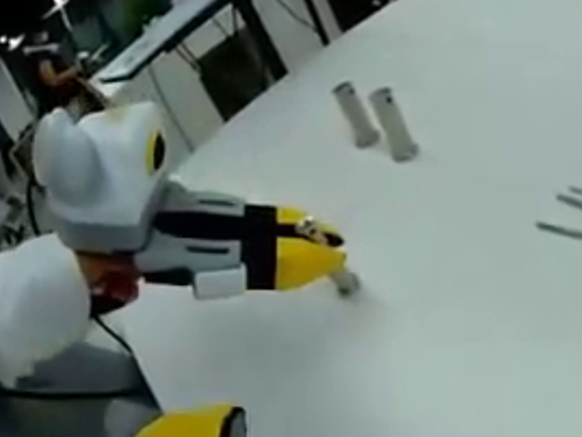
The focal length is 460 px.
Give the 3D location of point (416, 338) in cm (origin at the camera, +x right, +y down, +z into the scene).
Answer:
(7.2, 7.2, 26.0)

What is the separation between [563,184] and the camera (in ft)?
0.912

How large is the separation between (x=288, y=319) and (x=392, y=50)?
1.411 ft

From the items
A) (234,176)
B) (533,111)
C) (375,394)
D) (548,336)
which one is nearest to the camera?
(548,336)

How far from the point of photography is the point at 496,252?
271mm

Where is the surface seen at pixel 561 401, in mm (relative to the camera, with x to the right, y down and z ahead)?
(124, 92, 183)

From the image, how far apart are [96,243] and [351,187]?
9.31 inches

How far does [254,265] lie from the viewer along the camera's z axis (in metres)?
0.270

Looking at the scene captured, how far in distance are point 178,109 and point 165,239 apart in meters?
2.036

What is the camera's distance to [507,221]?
0.284 m

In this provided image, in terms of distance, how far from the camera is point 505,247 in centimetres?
26.9

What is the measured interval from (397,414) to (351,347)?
59 mm

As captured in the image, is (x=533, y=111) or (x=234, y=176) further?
(x=234, y=176)

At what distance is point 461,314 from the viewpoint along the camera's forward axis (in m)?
0.253

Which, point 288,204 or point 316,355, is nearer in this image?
point 316,355

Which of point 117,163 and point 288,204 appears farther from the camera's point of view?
point 288,204

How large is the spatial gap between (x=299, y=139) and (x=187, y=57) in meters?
1.759

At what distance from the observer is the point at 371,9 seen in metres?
2.322

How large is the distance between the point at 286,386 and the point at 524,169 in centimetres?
23.1

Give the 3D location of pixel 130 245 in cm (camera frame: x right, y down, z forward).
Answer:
(-9.2, 1.4, 24.9)

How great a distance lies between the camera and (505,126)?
14.10 inches

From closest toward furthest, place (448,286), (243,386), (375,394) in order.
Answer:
(375,394) < (448,286) < (243,386)

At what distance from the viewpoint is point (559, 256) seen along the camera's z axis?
0.791 ft
